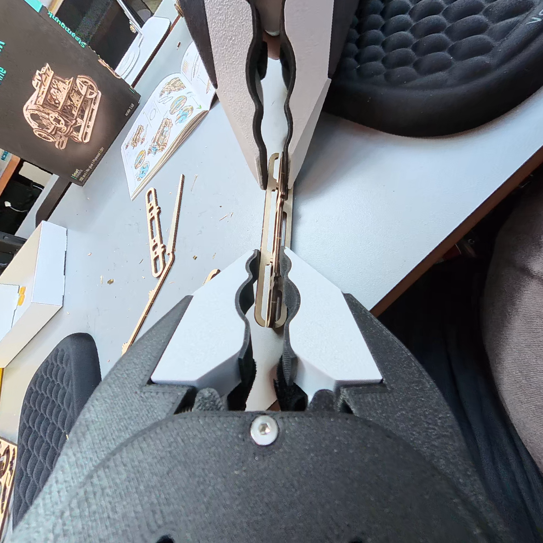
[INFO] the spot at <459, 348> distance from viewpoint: 20 centimetres.
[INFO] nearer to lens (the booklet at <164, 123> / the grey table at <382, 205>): The grey table.
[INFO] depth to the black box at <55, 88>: 33 centimetres.
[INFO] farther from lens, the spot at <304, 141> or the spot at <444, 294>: The spot at <444, 294>.
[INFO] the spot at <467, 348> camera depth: 19 centimetres.
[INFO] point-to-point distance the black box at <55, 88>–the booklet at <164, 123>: 19 centimetres.
